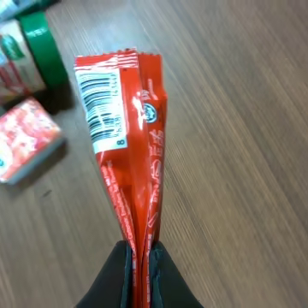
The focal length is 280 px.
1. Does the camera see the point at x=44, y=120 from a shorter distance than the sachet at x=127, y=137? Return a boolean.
false
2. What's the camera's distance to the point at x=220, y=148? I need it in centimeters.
30.0 cm from the camera.
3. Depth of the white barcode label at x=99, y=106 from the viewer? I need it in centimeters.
It's roughly 9.4 cm from the lens.
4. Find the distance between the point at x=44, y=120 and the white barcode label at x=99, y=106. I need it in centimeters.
It comes to 18.9 cm.
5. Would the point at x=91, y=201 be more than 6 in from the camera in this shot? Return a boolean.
true
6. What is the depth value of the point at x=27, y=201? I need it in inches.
The camera is 10.6 in from the point at x=27, y=201.
